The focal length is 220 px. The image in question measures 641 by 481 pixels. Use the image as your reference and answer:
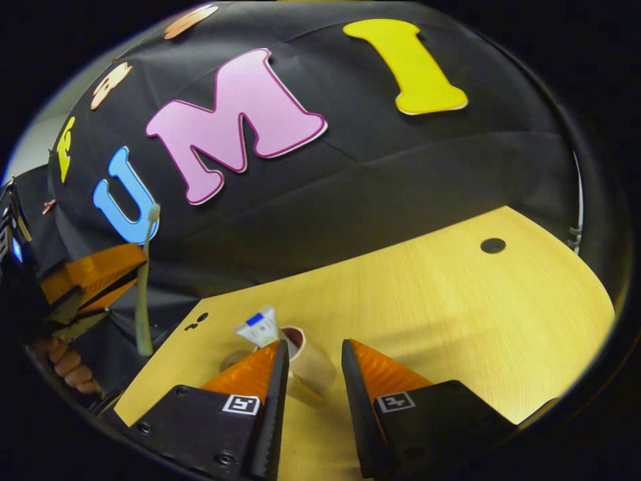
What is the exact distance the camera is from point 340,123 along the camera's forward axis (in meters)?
0.34

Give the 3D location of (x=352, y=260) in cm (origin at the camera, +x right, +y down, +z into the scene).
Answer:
(8.0, 5.6, 53.3)

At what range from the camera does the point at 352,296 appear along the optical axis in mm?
402

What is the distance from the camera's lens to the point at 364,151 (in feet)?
1.21

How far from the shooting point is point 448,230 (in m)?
0.43

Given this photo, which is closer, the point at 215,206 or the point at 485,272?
the point at 485,272

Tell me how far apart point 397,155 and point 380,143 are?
42 millimetres

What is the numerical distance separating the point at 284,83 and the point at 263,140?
0.461ft

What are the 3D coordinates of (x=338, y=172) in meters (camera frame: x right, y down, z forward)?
(0.035, -0.150, 0.400)

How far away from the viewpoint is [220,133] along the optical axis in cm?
35.7

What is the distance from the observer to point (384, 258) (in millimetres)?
468

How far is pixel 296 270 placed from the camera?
0.59m

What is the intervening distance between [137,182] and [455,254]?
0.80 m

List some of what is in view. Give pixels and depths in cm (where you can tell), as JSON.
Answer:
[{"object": "cup", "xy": [306, 365], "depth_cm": 21.3}, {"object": "worktop", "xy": [449, 314], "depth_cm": 24.9}, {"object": "toothpaste", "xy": [259, 328]}]

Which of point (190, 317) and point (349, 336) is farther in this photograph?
point (190, 317)

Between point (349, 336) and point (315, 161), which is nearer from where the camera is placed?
point (349, 336)

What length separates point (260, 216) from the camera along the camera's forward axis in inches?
18.72

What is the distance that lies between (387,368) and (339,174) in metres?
0.38
